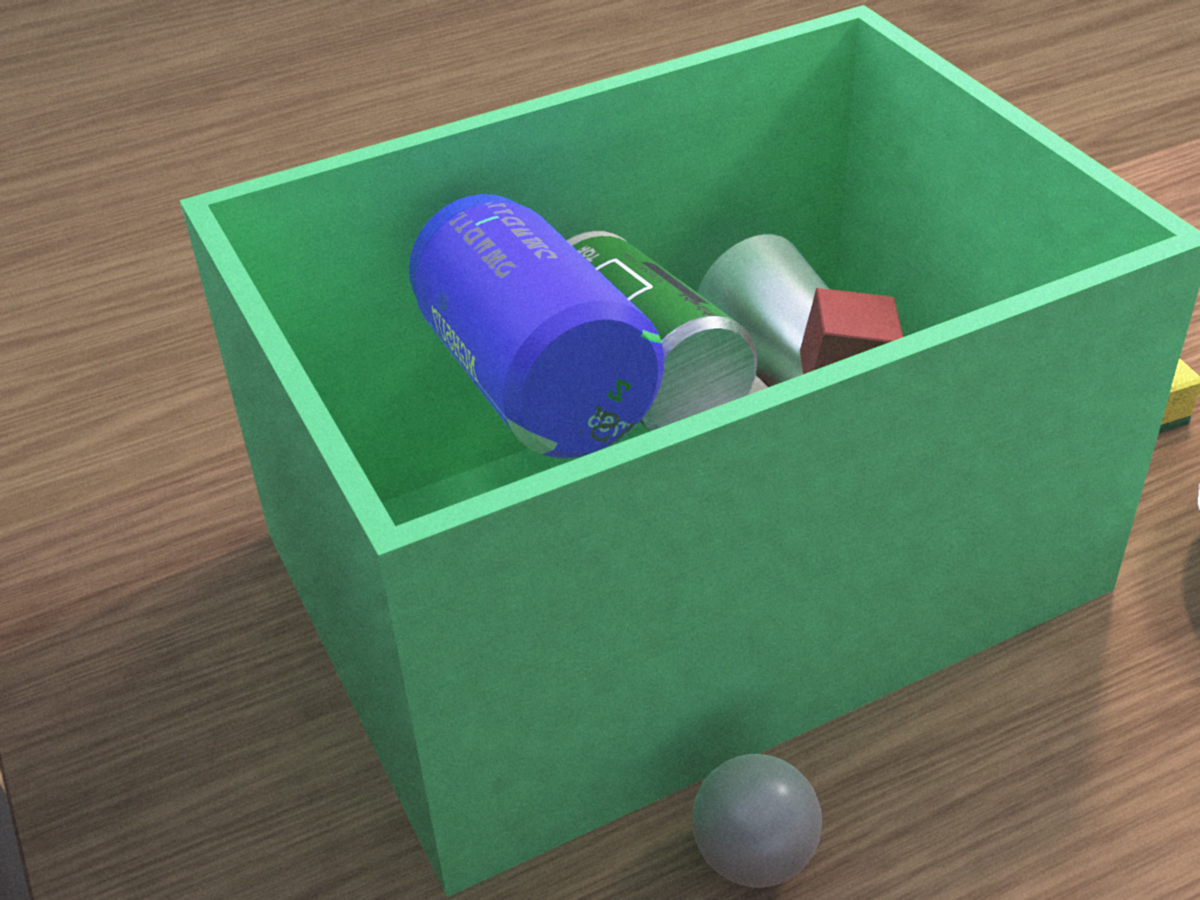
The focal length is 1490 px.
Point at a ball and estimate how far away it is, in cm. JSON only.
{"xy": [756, 820], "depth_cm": 62.8}
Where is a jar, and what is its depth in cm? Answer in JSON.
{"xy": [535, 326], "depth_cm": 62.5}
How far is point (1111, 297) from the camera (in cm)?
62.7
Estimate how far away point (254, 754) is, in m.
0.727
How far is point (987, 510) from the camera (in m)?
0.681
